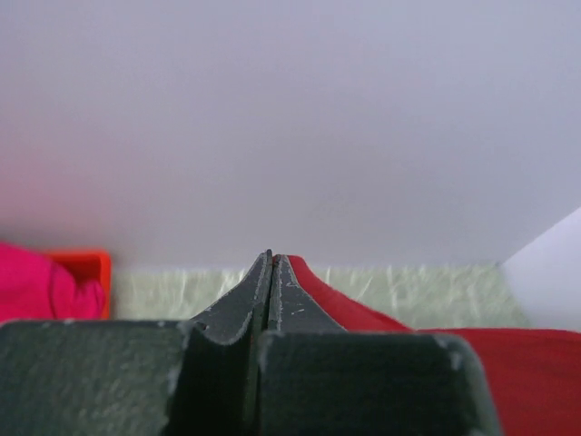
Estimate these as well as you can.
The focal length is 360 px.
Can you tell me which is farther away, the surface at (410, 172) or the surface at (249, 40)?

the surface at (410, 172)

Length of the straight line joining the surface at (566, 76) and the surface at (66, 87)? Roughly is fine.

0.58 m

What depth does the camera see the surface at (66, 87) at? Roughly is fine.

0.33 m

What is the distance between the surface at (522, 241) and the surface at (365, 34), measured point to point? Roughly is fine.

0.71 m

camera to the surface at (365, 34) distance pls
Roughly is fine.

0.35 m

